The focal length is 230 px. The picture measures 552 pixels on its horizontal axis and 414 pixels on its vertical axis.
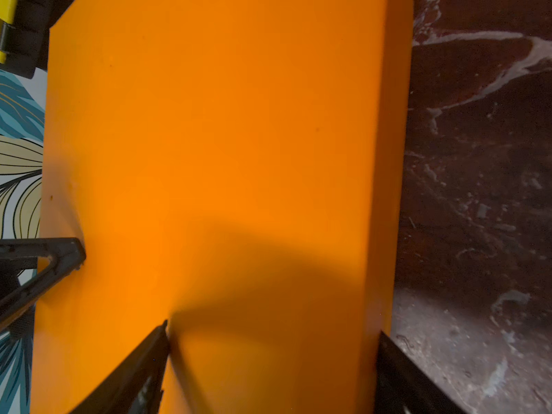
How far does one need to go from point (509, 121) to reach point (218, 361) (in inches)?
6.96

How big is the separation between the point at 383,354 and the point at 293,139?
70 mm

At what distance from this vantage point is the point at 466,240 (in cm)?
13.7

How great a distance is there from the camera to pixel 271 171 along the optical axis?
71 mm

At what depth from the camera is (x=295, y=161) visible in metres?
0.068

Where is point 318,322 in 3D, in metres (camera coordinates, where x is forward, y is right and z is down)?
(0.066, 0.012, 0.030)

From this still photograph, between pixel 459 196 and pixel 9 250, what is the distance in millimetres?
256

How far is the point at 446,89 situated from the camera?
143 mm

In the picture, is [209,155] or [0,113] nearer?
[209,155]

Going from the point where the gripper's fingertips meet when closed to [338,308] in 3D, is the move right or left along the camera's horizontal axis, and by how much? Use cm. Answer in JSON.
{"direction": "right", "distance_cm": 2.1}

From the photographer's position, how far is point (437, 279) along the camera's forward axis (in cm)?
14.4

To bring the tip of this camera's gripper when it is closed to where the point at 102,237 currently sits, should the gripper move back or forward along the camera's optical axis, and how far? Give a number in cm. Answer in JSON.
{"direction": "forward", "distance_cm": 3.0}

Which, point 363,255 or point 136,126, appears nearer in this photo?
point 363,255

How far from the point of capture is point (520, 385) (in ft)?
0.413

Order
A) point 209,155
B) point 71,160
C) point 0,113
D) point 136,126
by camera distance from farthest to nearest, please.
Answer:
point 0,113, point 71,160, point 136,126, point 209,155

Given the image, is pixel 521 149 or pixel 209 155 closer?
pixel 209 155

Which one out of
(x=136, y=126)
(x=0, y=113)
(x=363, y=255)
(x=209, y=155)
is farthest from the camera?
(x=0, y=113)

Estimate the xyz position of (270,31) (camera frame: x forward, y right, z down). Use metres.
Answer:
(0.071, -0.002, -0.050)

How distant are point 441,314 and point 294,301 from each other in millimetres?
122

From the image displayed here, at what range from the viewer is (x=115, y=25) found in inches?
4.71

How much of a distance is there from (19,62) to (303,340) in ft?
1.248

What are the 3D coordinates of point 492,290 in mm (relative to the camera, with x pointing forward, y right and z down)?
(132, 116, 42)

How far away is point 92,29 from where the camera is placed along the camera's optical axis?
0.136m

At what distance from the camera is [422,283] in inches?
5.80

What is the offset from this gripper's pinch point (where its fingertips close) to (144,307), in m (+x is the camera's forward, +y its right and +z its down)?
(0.008, -0.055, -0.007)

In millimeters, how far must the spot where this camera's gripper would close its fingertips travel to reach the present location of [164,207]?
65
